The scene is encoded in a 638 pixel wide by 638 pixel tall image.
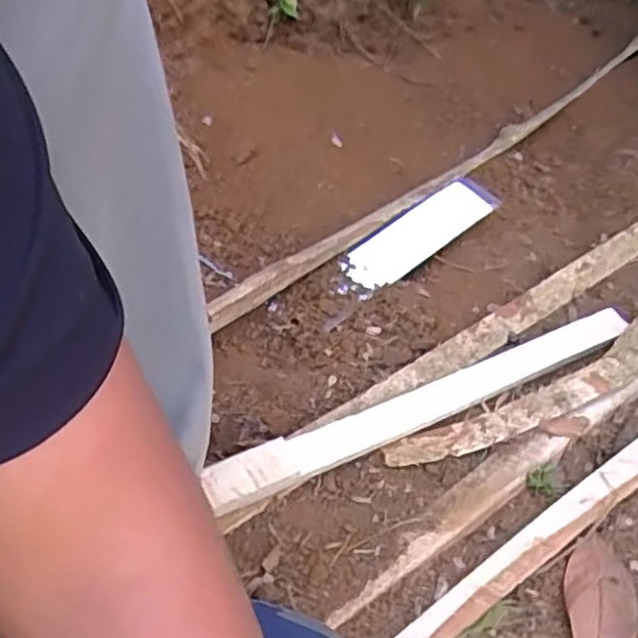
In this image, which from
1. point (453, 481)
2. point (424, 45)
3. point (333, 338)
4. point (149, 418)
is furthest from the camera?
point (424, 45)

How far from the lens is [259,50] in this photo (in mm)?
1027

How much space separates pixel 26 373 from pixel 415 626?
43.6 cm

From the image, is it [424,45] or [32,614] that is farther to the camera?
[424,45]

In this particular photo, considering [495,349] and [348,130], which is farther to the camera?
[348,130]

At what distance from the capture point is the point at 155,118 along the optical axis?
31.8cm

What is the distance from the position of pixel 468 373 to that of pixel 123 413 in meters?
0.562

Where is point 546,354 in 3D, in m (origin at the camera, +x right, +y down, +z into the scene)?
(0.253, 0.040, 0.762)

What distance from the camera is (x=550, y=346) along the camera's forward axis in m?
0.771

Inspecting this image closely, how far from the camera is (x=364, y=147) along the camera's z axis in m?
1.007

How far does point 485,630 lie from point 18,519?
1.366 feet

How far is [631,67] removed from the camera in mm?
1318

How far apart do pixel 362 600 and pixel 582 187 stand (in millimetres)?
767

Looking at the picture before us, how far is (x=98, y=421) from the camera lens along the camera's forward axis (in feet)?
0.708

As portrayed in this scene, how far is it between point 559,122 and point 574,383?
58.3cm

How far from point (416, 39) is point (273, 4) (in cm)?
29.7

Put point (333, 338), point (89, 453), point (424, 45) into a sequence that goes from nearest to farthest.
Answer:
point (89, 453) → point (333, 338) → point (424, 45)

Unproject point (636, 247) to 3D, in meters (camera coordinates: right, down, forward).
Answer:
(0.433, -0.095, 0.947)

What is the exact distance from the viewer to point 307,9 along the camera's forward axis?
1.073m

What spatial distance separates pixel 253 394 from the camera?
0.713m

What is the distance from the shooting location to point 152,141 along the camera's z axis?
31.7 centimetres

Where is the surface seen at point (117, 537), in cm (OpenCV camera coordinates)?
(-6.4, 7.0, 21.8)

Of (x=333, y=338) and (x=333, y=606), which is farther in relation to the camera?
(x=333, y=338)
